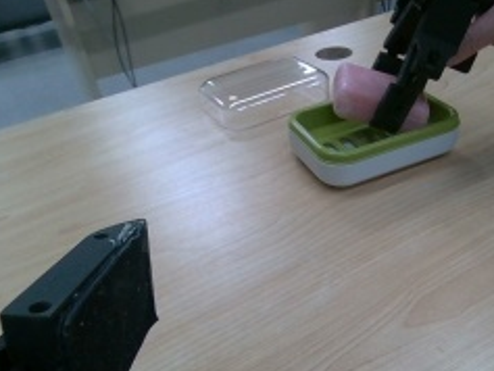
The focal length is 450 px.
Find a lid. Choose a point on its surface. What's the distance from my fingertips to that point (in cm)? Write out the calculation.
Where the fingertips would meet: at (326, 245), depth: about 11.2 cm
Lid: at (263, 88), depth: about 49.2 cm
Forward = object depth - fingertip depth = 49.2 - 11.2 = 38.0 cm
Right of the fingertips: about -3.4 cm
Down from the fingertips: about -16.4 cm
Straight-line distance = sqrt(forward^2 + right^2 + down^2) = sqrt(38.0^2 + (-3.4)^2 + (-16.4)^2) = 41.5 cm
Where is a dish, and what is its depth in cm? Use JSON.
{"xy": [372, 149], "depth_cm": 35.3}
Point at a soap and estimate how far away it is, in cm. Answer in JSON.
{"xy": [359, 88], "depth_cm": 36.1}
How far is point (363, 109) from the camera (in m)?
0.365
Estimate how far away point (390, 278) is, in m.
0.296
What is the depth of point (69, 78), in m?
2.522
